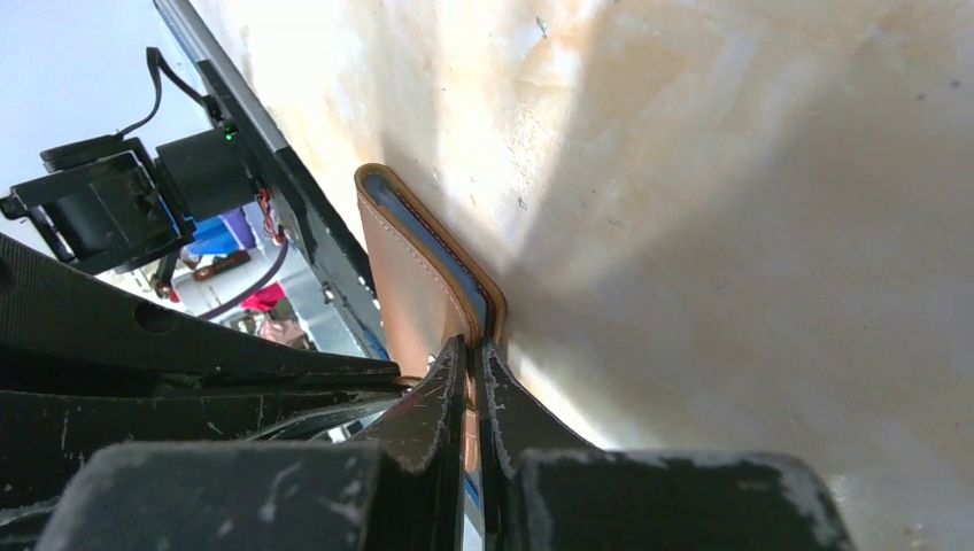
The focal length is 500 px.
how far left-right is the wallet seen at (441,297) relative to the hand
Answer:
0.4 inches to the left
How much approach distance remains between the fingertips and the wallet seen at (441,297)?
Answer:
0.6 inches
